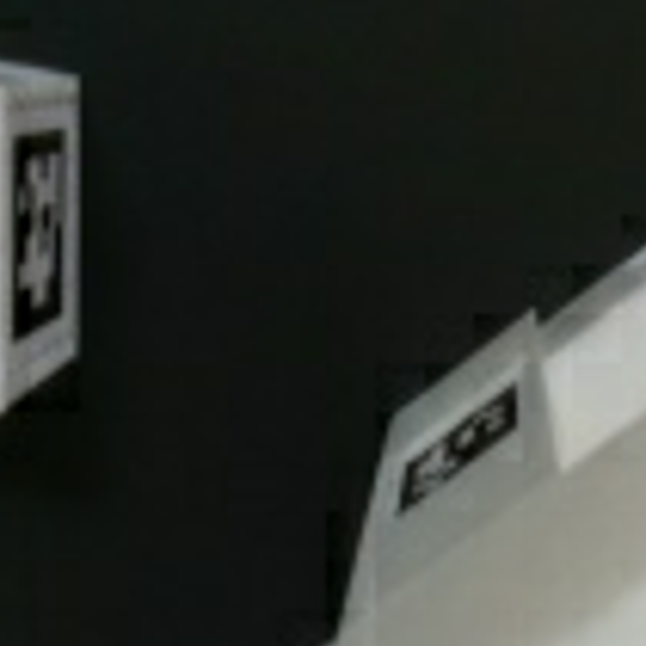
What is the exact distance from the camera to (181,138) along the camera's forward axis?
191 millimetres

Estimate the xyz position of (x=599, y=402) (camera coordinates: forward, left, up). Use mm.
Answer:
(149, -43, -7)

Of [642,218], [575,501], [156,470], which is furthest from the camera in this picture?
[156,470]

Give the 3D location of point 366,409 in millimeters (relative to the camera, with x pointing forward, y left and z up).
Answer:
(189, -8, -9)

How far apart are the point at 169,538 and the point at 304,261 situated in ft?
0.139

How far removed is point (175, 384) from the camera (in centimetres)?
19.6

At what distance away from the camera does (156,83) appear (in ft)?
0.626

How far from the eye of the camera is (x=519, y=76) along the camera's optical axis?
17.9cm

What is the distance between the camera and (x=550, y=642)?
0.085m

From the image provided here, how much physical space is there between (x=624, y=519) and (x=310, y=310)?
0.103 metres

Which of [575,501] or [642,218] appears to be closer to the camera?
[575,501]

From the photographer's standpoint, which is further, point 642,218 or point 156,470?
point 156,470

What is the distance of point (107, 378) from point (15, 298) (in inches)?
1.13

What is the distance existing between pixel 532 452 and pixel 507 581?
0.096ft

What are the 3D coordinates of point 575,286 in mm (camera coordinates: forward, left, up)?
(180, -48, 4)

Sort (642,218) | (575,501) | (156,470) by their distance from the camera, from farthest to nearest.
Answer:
(156,470)
(642,218)
(575,501)

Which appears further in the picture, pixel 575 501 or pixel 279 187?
pixel 279 187

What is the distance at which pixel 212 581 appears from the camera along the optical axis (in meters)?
0.198

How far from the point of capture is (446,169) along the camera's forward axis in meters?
0.183

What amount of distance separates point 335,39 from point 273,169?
18 millimetres

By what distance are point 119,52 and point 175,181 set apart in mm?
17

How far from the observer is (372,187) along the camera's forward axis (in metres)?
0.186

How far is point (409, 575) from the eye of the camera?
12.1cm
